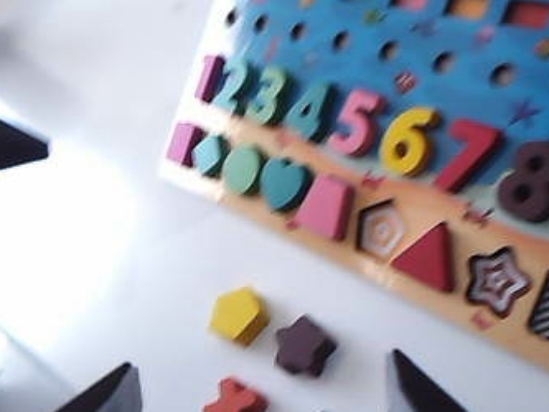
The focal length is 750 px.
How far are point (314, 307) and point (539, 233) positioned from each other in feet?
0.421

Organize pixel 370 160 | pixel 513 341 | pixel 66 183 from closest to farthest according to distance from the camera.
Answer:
pixel 513 341 → pixel 370 160 → pixel 66 183

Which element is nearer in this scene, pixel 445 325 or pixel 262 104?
pixel 445 325

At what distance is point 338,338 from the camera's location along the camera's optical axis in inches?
14.66

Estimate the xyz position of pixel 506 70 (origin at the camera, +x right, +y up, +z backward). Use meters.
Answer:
(0.110, 0.064, -0.355)

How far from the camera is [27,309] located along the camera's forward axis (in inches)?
19.42

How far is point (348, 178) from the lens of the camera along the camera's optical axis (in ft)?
1.265

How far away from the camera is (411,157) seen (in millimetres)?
358

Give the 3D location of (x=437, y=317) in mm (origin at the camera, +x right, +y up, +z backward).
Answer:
(76, -51, -342)

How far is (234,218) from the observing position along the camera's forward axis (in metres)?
0.444

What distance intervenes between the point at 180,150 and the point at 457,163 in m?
0.205

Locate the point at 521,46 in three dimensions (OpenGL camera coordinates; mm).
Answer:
(117, 75, -354)

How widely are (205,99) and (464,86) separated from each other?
171 millimetres

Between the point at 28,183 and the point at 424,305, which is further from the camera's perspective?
the point at 28,183

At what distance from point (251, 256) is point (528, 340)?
17.0 centimetres

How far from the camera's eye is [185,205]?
472 mm

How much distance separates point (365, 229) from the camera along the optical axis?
0.371 meters

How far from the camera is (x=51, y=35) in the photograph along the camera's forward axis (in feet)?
2.161

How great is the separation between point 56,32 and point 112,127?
15.7 centimetres

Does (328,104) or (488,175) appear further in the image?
(328,104)

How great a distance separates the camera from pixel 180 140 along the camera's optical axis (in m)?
0.491

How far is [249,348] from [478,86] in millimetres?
178

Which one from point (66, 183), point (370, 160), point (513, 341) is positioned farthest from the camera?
point (66, 183)
